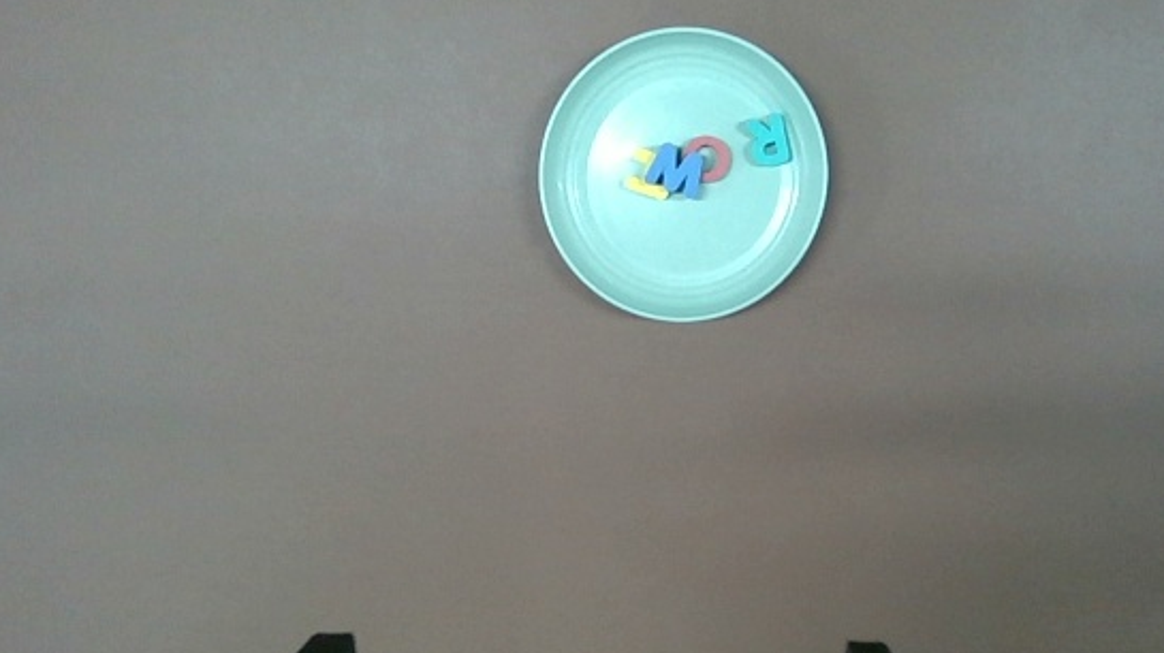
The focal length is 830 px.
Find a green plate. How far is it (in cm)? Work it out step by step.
Position in the image: (682, 248)
Opposite edges: (684, 28), (684, 321)
Apparent span = 321 - 28 = 293 px
Actual span ≈ 19.9 cm
Depth = focal length * actual span / apparent span = 830 * 19.9 / 293 = 56.4 cm
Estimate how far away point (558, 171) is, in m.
0.582
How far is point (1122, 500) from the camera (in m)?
0.635
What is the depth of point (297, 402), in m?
0.645
